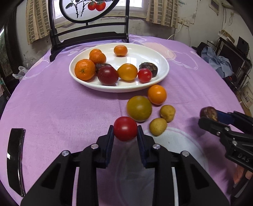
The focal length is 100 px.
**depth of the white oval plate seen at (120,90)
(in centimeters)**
15.8

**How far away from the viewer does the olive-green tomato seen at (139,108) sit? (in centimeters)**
13.3

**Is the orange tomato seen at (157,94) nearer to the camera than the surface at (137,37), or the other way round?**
orange tomato seen at (157,94)

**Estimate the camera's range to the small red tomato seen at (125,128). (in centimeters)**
10.3

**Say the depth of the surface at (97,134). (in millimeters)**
137

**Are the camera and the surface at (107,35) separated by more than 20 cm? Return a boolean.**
True

